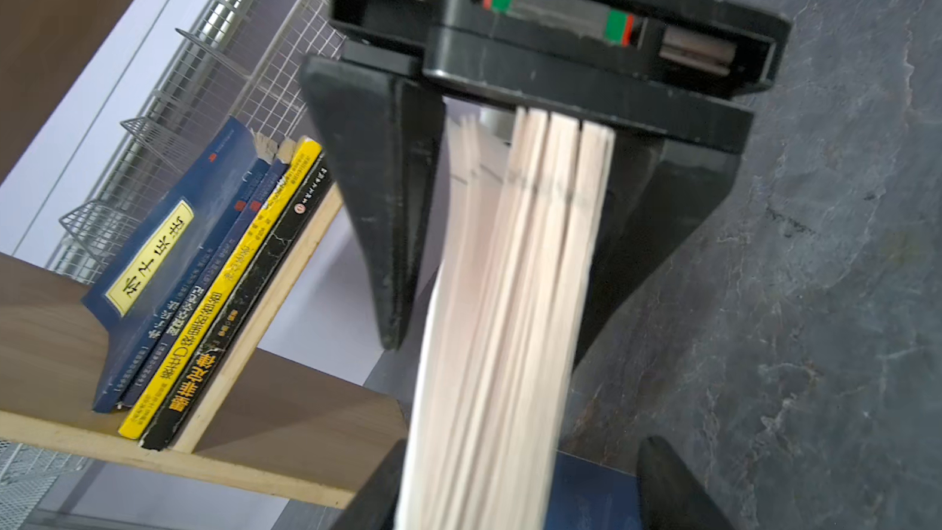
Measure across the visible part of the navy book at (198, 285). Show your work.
Actual size ~ 18.4 cm
Opposite edges: (121, 407), (280, 159)
Size in the image = sqrt((280 - 121)**2 + (407 - 159)**2) = 295 px
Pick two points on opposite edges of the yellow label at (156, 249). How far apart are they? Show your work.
Actual size ~ 10.0 cm
Opposite edges: (113, 306), (190, 207)
Size in the image = sqrt((190 - 113)**2 + (306 - 207)**2) = 125 px
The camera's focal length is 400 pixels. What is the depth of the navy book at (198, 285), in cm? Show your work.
Distance = focal length * actual size / size in the image = 400 * 18.4 / 295 = 24.9 cm
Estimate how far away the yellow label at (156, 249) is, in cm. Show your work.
Distance = focal length * actual size / size in the image = 400 * 10.0 / 125 = 32.0 cm
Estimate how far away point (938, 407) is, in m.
0.163
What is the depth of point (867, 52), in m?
0.260
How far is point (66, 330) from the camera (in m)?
0.297
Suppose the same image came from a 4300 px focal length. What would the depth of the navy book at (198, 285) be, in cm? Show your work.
Distance = focal length * actual size / size in the image = 4300 * 18.4 / 295 = 268.2 cm
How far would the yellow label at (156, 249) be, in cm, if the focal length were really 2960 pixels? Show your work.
Distance = focal length * actual size / size in the image = 2960 * 10.0 / 125 = 236.8 cm
